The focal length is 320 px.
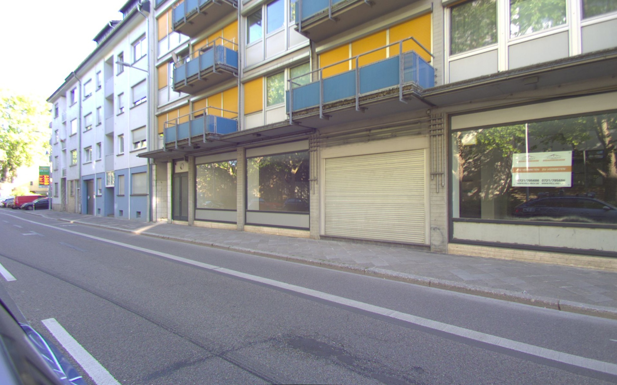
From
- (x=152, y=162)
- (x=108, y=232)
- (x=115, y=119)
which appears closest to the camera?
(x=108, y=232)

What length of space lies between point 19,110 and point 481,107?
9793 centimetres

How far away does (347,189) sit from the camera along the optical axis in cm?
982

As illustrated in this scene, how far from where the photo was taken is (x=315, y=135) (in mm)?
10476

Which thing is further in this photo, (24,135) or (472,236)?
(24,135)

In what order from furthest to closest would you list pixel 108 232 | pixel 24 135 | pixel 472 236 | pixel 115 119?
pixel 24 135, pixel 115 119, pixel 108 232, pixel 472 236

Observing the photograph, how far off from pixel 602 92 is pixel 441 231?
13.1 ft

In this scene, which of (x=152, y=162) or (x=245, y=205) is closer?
(x=245, y=205)

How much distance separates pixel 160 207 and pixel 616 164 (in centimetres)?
2408

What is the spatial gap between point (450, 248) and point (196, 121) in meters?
10.3

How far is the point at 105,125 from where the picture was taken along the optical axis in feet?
81.0

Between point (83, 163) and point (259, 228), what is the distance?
2439cm

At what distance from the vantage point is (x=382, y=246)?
8962 mm

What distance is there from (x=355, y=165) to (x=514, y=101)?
165 inches

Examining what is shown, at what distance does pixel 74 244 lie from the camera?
36.6 feet

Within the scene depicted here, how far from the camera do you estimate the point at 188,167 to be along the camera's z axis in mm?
15943

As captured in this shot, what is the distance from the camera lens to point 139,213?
795 inches

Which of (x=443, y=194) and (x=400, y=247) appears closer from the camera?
(x=443, y=194)

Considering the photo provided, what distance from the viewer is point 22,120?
7479 centimetres

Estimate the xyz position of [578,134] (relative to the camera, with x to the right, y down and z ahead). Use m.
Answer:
(7.13, -1.44, 8.32)

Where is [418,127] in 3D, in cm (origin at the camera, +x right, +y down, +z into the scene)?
(300, -161, 834)

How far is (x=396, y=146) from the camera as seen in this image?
8.77 m

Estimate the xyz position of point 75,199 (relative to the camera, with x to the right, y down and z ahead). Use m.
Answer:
(-21.62, 0.78, 30.38)
